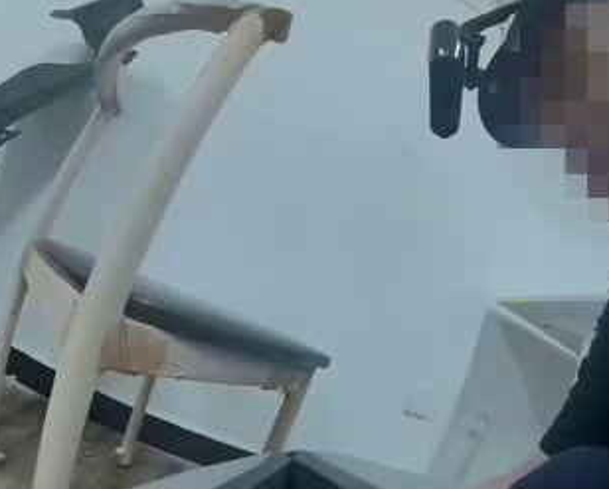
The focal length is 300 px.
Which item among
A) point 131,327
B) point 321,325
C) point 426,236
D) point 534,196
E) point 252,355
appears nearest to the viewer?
point 131,327

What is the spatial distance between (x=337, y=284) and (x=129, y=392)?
624 mm

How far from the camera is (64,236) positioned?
68.4 centimetres

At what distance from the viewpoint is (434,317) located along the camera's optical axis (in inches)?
32.90

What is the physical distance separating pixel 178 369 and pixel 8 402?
0.705m

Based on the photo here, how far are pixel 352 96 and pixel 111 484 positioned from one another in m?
1.210

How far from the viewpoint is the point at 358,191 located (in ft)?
2.864

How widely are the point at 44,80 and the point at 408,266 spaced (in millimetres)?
1074

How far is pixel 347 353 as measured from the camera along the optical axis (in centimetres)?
76.4

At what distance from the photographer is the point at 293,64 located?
0.933m

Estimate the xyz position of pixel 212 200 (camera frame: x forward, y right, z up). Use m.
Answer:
(0.786, -0.242, 0.121)

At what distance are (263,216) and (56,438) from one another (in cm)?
70.4

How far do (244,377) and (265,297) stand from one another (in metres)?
0.492

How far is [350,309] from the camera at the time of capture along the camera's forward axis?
31.19 inches

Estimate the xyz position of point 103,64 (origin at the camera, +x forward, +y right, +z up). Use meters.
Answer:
(0.304, -0.232, 0.229)

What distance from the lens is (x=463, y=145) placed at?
0.990 meters

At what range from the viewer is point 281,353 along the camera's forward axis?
30.2 centimetres

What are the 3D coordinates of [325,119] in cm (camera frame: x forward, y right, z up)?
(90.5, 6.4, 37.7)

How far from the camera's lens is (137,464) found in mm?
502

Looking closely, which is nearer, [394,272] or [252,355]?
[252,355]

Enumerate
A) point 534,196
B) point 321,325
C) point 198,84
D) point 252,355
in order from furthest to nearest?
1. point 534,196
2. point 321,325
3. point 252,355
4. point 198,84

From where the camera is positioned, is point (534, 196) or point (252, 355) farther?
point (534, 196)

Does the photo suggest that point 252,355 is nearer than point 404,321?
Yes
